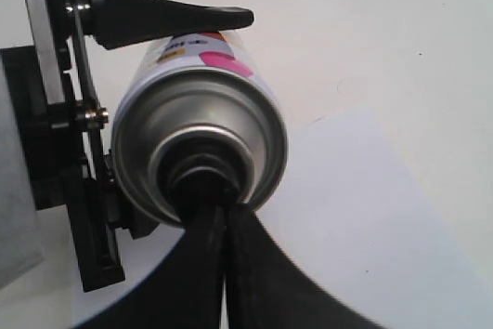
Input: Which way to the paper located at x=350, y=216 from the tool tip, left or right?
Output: Right
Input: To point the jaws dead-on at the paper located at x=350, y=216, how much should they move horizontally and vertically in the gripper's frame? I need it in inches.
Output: Right 3.2 inches / down 2.9 inches
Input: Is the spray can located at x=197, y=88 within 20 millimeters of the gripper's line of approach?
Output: No
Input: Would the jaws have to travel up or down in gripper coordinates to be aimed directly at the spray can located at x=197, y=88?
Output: Up
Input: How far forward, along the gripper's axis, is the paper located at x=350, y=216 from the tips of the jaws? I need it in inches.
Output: About 5.8 inches
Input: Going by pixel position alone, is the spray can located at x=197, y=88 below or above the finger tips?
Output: Above
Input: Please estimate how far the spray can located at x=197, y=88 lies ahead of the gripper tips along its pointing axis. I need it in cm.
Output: About 3.9 centimeters
